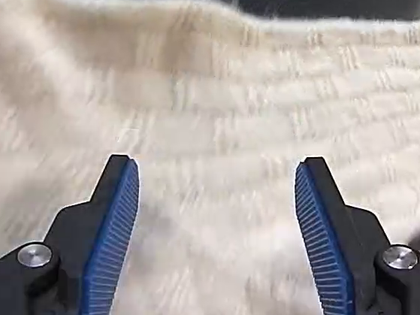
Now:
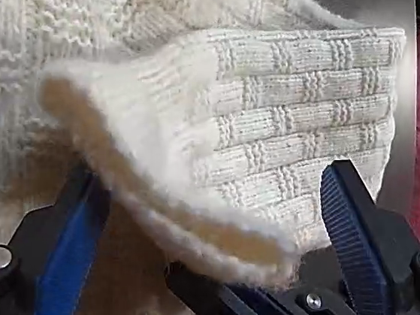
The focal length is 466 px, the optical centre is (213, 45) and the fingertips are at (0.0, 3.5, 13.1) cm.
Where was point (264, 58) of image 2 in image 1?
[307, 95]
